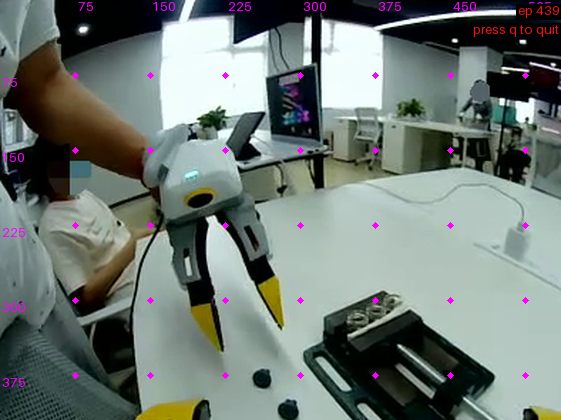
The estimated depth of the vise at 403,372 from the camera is 221 mm.
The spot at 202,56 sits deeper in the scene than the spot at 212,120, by 949 mm.
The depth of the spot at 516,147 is 3247 mm.
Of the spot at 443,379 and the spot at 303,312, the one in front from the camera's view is the spot at 443,379.
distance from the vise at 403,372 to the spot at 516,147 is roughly 4474 mm
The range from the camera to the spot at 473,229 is 527 mm.
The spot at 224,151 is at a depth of 269 mm.
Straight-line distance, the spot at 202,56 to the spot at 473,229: 4477 mm.
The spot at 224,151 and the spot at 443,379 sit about 272 mm from each other.
